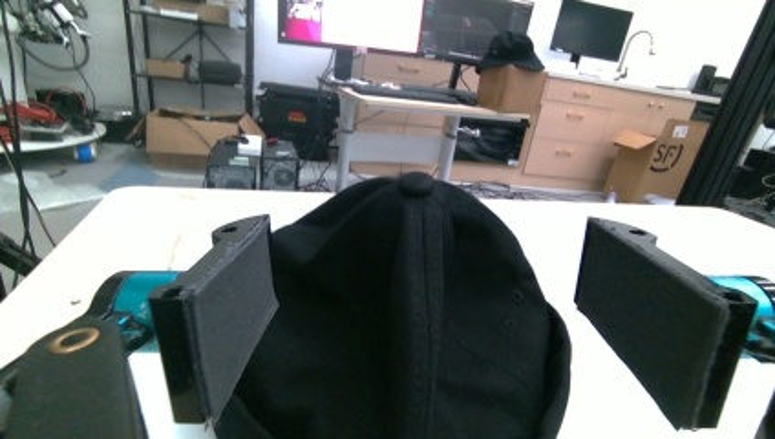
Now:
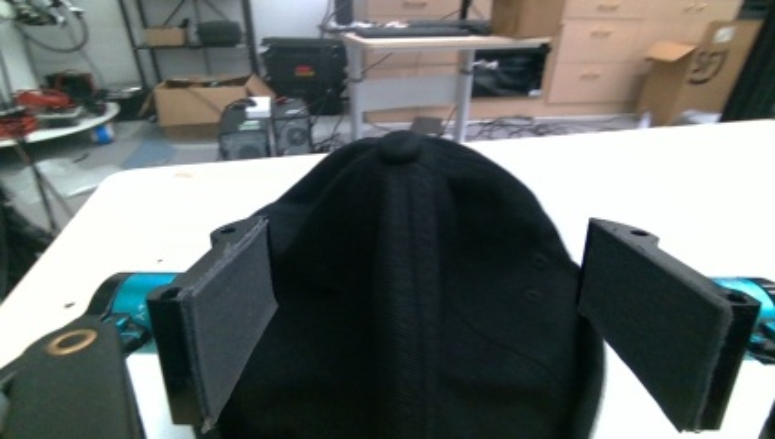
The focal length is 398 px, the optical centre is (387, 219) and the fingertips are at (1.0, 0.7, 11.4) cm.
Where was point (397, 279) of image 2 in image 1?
[412, 288]
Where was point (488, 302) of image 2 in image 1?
[474, 325]
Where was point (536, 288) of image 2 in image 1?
[514, 318]
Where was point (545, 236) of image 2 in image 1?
[523, 276]
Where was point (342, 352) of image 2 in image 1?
[352, 351]
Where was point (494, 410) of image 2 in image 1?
[476, 410]
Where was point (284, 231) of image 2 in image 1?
[304, 247]
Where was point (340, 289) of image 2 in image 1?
[353, 300]
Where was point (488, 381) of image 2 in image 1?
[473, 387]
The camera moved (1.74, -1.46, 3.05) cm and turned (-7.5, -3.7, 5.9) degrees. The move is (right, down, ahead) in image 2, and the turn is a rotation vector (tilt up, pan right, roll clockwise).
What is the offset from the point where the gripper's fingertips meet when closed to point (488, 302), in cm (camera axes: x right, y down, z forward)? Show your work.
In image 1: (474, 325)
Lens distortion: small
Corrected for the turn = (474, 325) rotated by (7.5, 3.7, -5.9) degrees = (507, 262)
Shift in y = 262 - 302 = -40 px
Pixels from centre = 262 - 219 = 43 px
Depth = (focal length * move down - pixels from centre * move ahead) / shift = (398 * (-1.46) - 43 * 3.05) / (-40) = (-581.08 - 131.15) / (-40) = -712.23 / (-40) = 17.8 cm
Right of the camera = (x - centre x) * depth / focal length = (488 - 387) * 17.8 / 398 = 4.5 cm
Down from the camera = (y - centre y) * depth / focal length = (302 - 219) * 17.8 / 398 = 3.7 cm
From the fingertips = (right, down, depth) - fingertips = (4.5, 3.7, 17.8) - (1.0, 0.7, 11.4) = (3.5, 3.0, 6.4) cm
Between the fingers? no
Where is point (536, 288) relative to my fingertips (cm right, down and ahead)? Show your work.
In image 1: (514, 318)
Lens distortion: small
Corrected for the turn = (514, 318) rotated by (7.5, 3.7, -5.9) degrees = (547, 251)
Shift in y = 251 - 288 = -37 px
Pixels from centre = 251 - 219 = 32 px
Depth = (focal length * move down - pixels from centre * move ahead) / shift = (398 * (-1.46) - 32 * 3.05) / (-37) = (-581.08 - 97.6) / (-37) = -678.68 / (-37) = 18.3 cm
Right of the camera = (x - centre x) * depth / focal length = (536 - 387) * 18.3 / 398 = 6.9 cm
Down from the camera = (y - centre y) * depth / focal length = (288 - 219) * 18.3 / 398 = 3.2 cm
From the fingertips = (right, down, depth) - fingertips = (6.9, 3.2, 18.3) - (1.0, 0.7, 11.4) = (5.9, 2.5, 6.9) cm
Between the fingers? no
